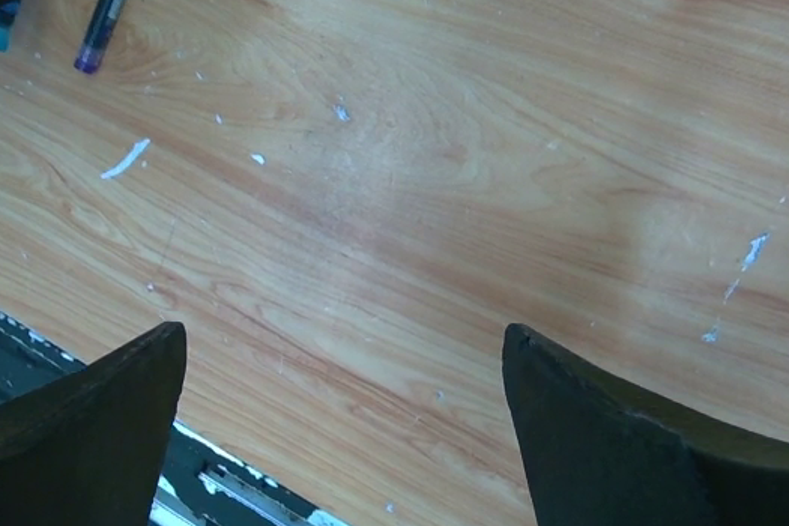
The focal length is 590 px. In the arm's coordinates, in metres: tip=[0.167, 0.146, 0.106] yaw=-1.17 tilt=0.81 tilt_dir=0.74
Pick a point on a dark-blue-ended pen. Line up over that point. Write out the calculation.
Dark-blue-ended pen: at (105, 14)
Spot straight below the gripper: (409, 281)
Offset right in the picture ≈ -0.142 m
Offset up in the picture ≈ 0.117 m
Picture right, in the arm's axes = (cos(yaw), sin(yaw)) = (cos(-1.17), sin(-1.17)) = (0.390, -0.921)
Picture up, in the arm's axes = (-sin(yaw), cos(yaw)) = (0.921, 0.390)
Move = offset right × picture right + offset up × picture up = -0.142 × (0.390, -0.921) + 0.117 × (0.921, 0.390) = (0.052, 0.176) m
Goal = tip + move = (0.167, 0.146) + (0.052, 0.176) = (0.219, 0.322) m
Length of the move = √(0.052² + 0.176²) = 0.184 m
Already lined up (within 0.02 m)? 0.184 ≥ 0.02, so no
